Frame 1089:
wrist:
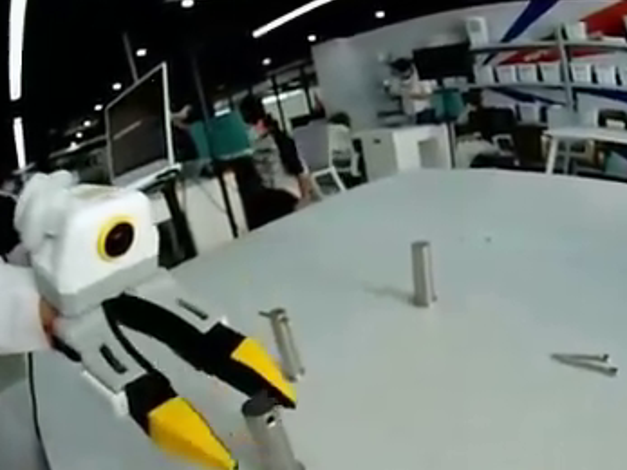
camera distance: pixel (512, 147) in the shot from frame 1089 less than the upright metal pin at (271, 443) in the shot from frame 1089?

no

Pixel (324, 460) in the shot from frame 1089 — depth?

around 215 mm

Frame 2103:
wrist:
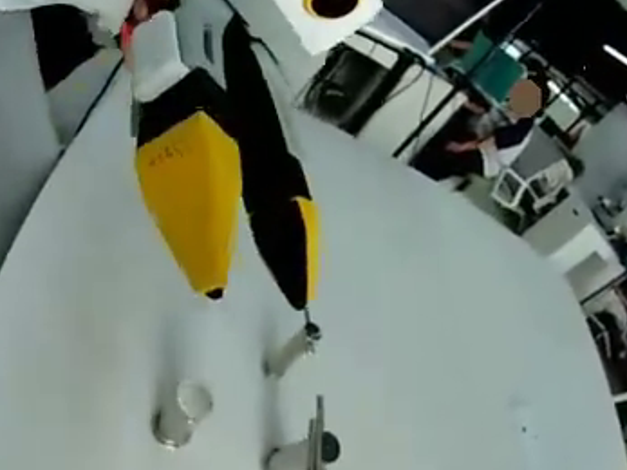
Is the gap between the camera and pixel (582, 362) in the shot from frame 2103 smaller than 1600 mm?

yes

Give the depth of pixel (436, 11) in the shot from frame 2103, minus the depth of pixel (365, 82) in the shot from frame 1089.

-5010 mm

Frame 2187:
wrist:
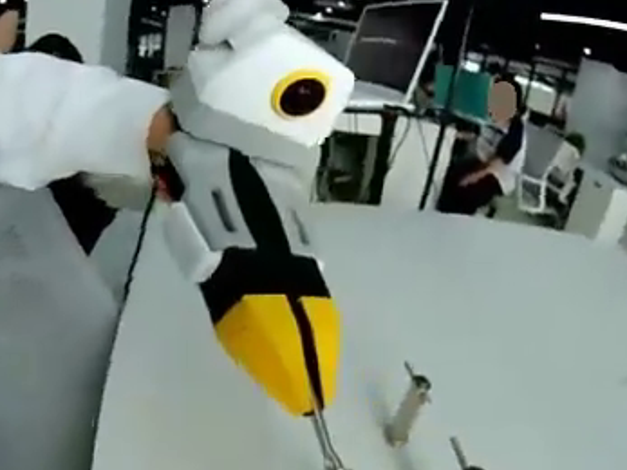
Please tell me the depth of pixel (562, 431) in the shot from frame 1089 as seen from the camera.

around 188 mm

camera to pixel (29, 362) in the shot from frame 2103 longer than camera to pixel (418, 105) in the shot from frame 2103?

no

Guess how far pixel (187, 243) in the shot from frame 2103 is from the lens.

around 107 mm

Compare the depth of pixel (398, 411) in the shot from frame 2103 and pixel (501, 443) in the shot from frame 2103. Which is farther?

pixel (501, 443) in the shot from frame 2103

